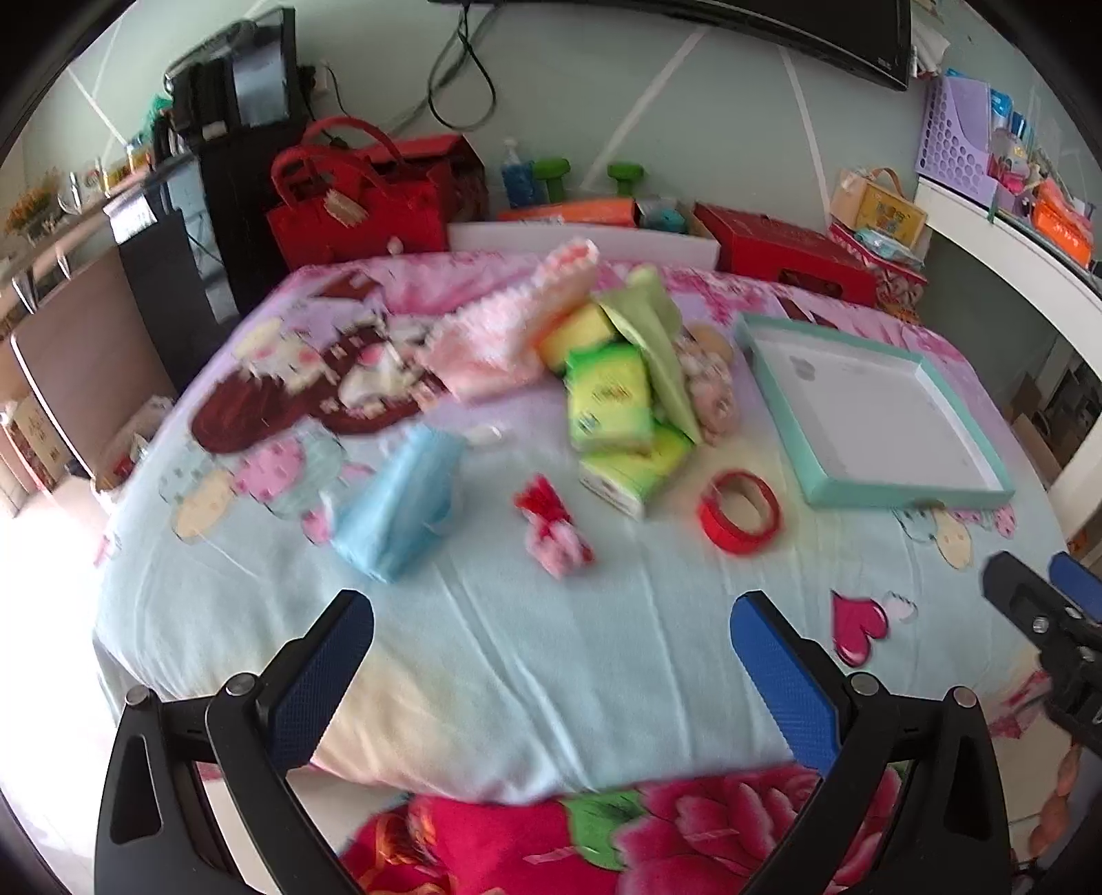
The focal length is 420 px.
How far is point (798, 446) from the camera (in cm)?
26.7
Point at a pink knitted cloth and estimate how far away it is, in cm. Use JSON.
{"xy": [513, 320], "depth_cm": 26.5}
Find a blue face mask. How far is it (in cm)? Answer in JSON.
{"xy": [403, 506], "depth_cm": 21.1}
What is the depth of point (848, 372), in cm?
37.0
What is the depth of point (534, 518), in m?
0.23
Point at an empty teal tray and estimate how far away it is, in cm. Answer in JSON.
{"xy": [895, 492], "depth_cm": 23.4}
